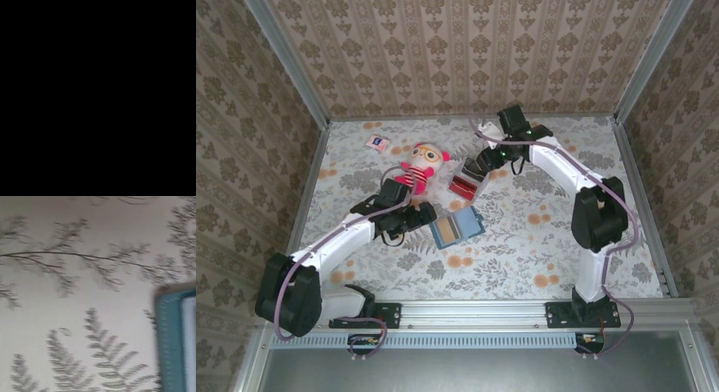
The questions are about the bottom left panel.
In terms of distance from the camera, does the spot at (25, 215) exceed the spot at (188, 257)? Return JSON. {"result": false}
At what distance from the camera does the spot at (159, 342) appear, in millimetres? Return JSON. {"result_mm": 165}
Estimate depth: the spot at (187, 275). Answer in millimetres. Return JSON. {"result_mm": 165}
